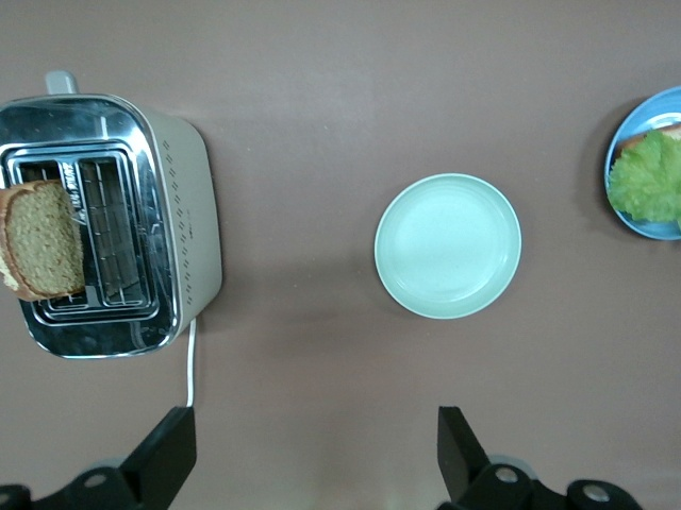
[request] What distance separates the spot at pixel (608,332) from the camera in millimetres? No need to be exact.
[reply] About 608 millimeters
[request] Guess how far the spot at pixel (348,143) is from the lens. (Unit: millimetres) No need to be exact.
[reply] About 545 millimeters
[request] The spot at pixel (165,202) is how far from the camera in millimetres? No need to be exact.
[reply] About 385 millimeters
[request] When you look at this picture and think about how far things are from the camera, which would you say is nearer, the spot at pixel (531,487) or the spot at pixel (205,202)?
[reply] The spot at pixel (531,487)
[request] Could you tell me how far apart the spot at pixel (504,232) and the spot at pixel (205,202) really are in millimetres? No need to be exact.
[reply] About 395 millimeters
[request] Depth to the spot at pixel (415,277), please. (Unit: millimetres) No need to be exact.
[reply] About 578 millimeters
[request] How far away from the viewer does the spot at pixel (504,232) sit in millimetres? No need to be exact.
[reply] About 563 millimeters
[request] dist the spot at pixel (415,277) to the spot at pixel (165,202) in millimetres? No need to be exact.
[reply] About 339 millimeters
